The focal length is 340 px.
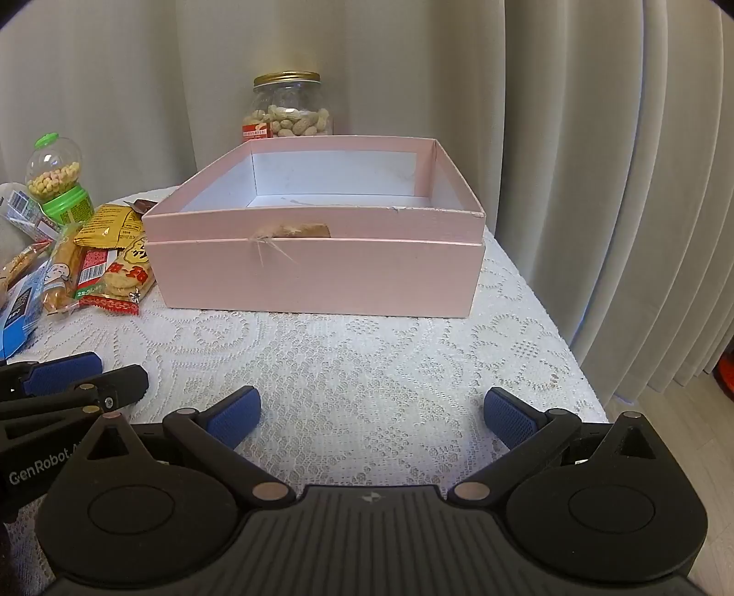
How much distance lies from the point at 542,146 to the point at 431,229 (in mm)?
285

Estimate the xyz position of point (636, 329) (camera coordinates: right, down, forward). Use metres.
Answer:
(0.509, 0.040, 0.510)

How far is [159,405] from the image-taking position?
14.1cm

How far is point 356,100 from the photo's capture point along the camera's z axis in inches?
14.91

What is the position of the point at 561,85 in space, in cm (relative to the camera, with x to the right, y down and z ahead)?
(21.3, -25.3, 27.7)

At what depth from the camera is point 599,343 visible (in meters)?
0.559

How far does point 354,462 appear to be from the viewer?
125 mm

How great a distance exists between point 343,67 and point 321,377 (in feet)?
1.277

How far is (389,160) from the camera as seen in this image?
1.046 feet

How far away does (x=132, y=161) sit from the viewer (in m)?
0.387

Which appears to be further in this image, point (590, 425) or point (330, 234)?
point (330, 234)

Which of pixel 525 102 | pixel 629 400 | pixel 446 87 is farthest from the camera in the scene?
pixel 629 400

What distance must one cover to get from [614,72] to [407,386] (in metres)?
0.449

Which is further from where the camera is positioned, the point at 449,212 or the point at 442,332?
the point at 442,332

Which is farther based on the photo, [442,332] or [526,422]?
[442,332]

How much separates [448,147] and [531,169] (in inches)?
4.83

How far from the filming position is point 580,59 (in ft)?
0.880

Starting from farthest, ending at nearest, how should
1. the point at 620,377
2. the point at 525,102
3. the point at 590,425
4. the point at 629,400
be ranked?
the point at 629,400 > the point at 620,377 > the point at 525,102 > the point at 590,425

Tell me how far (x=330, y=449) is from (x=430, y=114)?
0.424 meters

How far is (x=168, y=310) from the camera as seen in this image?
201mm

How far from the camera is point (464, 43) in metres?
0.300

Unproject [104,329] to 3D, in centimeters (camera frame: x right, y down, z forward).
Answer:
(-18.9, 1.5, 18.3)

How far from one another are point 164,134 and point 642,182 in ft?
2.273
